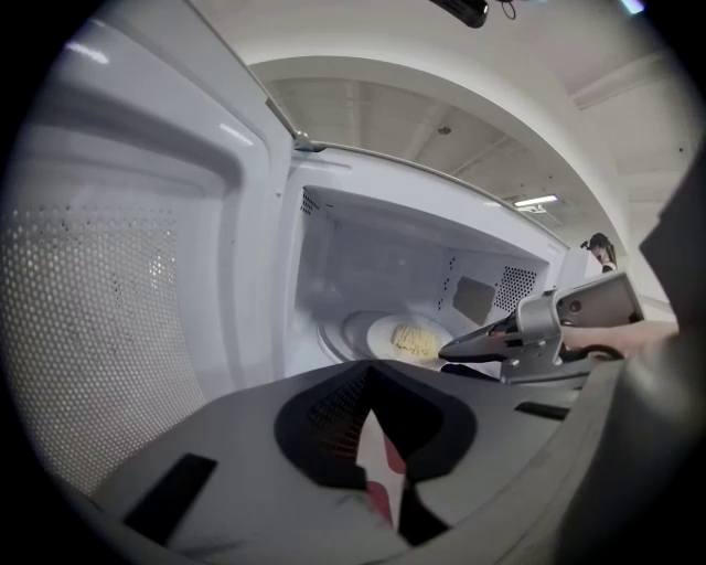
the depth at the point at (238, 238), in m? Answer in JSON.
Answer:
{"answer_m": 0.070}
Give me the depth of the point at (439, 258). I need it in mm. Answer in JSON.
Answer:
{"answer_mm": 386}
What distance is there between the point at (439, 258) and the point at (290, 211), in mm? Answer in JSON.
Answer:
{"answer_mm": 369}
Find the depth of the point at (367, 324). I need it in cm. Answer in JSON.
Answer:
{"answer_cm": 28.8}
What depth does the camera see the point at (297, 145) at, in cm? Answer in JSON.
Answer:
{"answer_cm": 9.0}
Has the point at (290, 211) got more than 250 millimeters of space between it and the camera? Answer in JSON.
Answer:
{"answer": false}
